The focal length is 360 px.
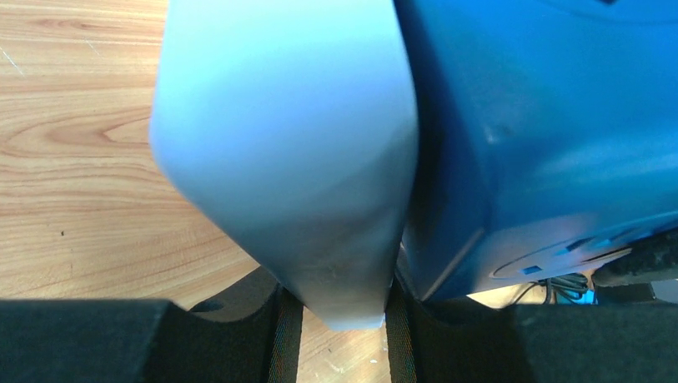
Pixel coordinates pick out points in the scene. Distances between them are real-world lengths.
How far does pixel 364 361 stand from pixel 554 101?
19.4 cm

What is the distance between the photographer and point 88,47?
195 millimetres

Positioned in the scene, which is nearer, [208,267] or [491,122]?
[491,122]

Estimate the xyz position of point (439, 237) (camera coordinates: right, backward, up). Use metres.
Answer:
(0.016, -0.055, -0.007)

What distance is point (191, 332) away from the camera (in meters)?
0.04

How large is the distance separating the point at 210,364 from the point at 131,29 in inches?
8.85

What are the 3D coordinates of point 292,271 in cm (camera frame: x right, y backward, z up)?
(-0.9, -7.1, -1.6)

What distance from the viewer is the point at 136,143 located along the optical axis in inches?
7.35

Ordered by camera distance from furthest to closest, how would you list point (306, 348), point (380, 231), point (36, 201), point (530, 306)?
point (306, 348), point (36, 201), point (380, 231), point (530, 306)

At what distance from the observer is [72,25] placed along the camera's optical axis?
7.67 inches

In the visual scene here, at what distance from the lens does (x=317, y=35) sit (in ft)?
0.14

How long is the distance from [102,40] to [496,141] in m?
0.23

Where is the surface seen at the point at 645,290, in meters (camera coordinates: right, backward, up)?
(0.260, -0.293, -0.084)

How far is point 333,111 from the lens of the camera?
0.143ft

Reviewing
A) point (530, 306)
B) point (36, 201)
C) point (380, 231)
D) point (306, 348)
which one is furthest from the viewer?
point (306, 348)

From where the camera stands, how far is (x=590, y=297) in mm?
309

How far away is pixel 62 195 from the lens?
0.16m

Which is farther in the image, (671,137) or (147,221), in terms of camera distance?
(147,221)

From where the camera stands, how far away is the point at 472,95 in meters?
0.04

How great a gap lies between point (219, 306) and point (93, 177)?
134 mm

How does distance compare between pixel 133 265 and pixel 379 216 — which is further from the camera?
pixel 133 265

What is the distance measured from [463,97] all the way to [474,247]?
19 millimetres

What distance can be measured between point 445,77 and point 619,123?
18 mm
